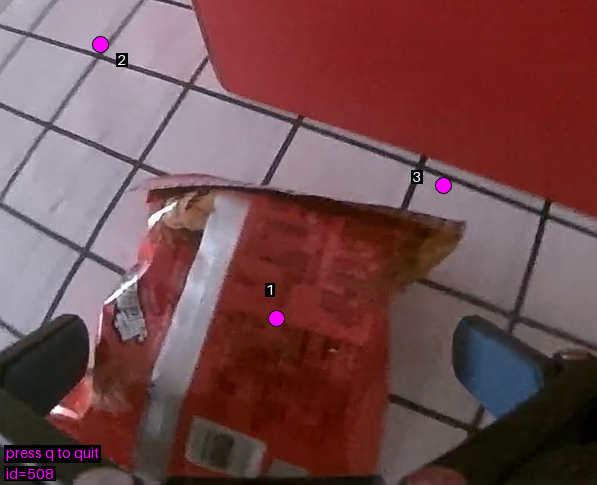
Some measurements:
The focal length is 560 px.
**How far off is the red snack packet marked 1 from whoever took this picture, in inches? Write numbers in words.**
five inches

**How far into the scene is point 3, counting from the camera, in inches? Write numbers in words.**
seven inches

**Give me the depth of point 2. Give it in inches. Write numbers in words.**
nine inches

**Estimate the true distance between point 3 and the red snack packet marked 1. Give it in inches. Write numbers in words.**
four inches

